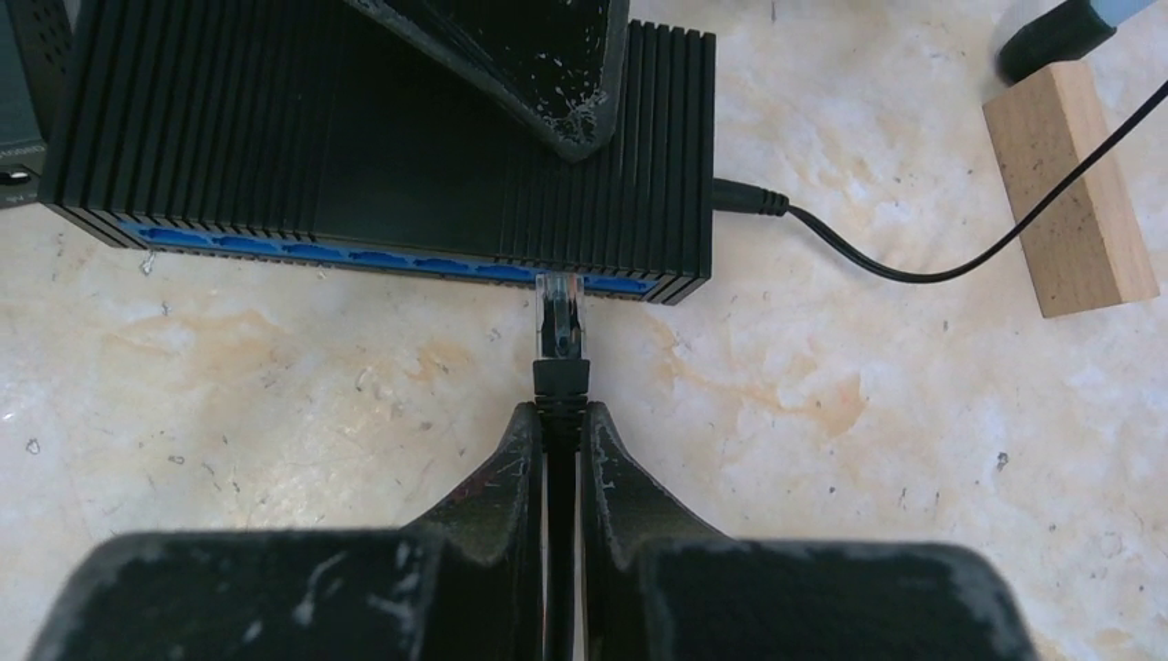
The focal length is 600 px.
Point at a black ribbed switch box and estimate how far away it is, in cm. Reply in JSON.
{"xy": [269, 137], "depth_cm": 12.5}
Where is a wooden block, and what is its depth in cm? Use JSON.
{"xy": [1084, 248], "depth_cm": 17.6}
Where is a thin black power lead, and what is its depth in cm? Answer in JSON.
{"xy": [740, 198], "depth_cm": 16.0}
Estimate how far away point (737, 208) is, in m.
0.16
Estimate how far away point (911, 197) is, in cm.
18.8
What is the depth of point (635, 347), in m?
0.16
